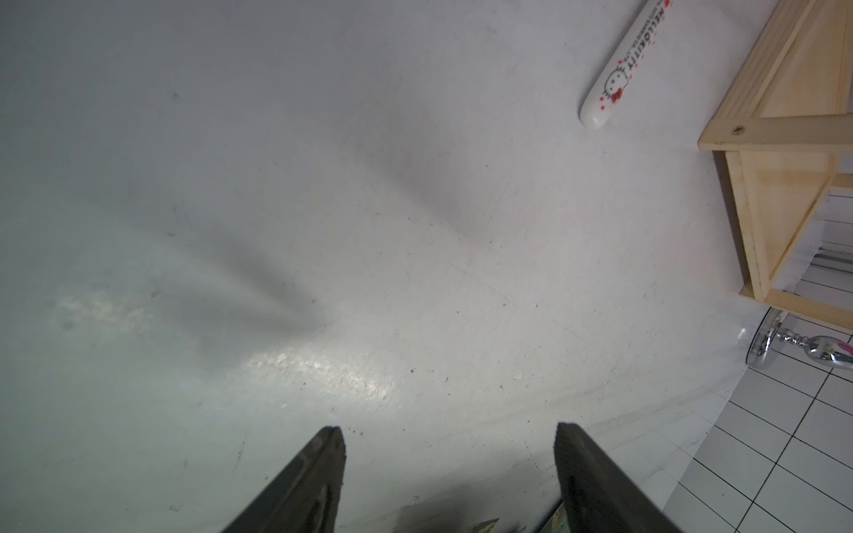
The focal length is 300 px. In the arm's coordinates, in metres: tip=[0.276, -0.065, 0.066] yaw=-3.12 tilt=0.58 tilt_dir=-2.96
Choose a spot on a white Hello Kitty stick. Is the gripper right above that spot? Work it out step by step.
White Hello Kitty stick: at (614, 78)
Going straight down, the gripper lands at: (379, 348)
Error right in the picture ~ 0.130 m
Error up in the picture ~ 0.109 m
Picture right, in the arm's axes = (cos(yaw), sin(yaw)) = (cos(-3.12), sin(-3.12)) = (-1.000, -0.022)
Picture up, in the arm's axes = (-sin(yaw), cos(yaw)) = (0.022, -1.000)
Move = error right * picture right + error up * picture up = 0.130 * (-1.000, -0.022) + 0.109 * (0.022, -1.000) = (-0.128, -0.112) m
Target = tip + move = (0.276, -0.065) + (-0.128, -0.112) = (0.148, -0.177) m
Length of the move = sqrt((-0.128)**2 + (-0.112)**2) = 0.170 m
Lined up (within 0.02 m)? 0.170 >= 0.02, so no
